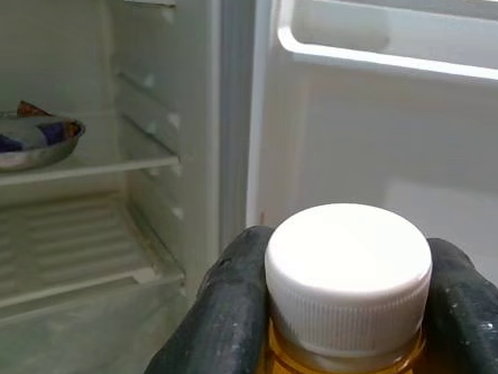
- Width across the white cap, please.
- The physical width of the white cap comes out to 2.6 centimetres.
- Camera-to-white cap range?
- The camera is separated from the white cap by 7.2 centimetres.
